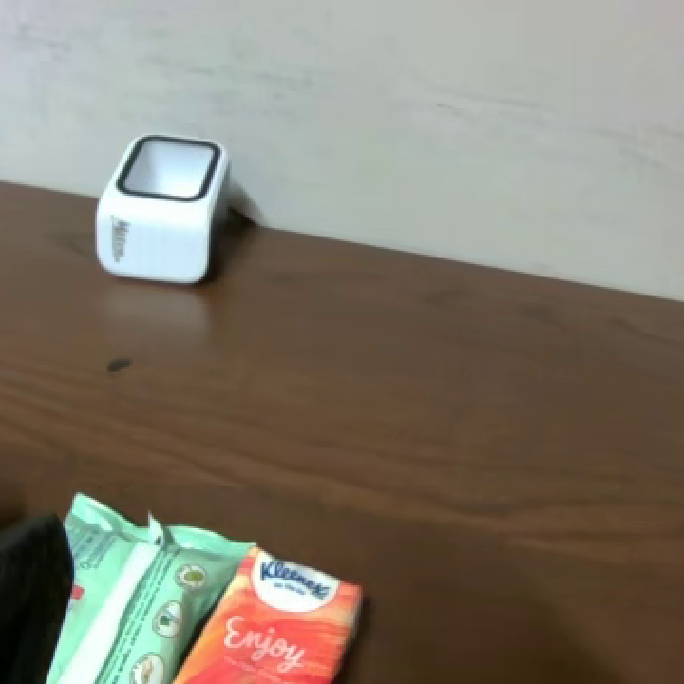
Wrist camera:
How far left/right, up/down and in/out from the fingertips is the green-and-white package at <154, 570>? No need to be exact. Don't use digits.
left: three inches, down: four inches and forward: four inches

